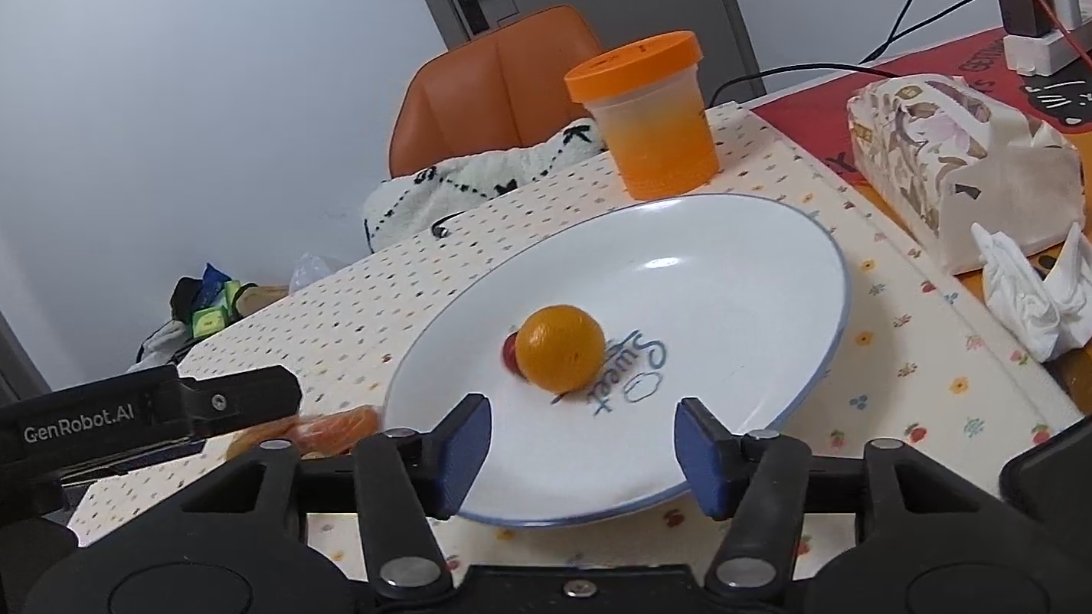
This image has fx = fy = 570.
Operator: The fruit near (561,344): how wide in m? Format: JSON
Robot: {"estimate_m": 0.040}
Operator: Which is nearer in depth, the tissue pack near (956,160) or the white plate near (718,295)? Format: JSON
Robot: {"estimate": "tissue pack"}
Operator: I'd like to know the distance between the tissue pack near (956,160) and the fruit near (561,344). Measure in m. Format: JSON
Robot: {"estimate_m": 0.190}
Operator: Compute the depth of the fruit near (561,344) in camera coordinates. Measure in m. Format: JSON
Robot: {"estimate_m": 0.247}
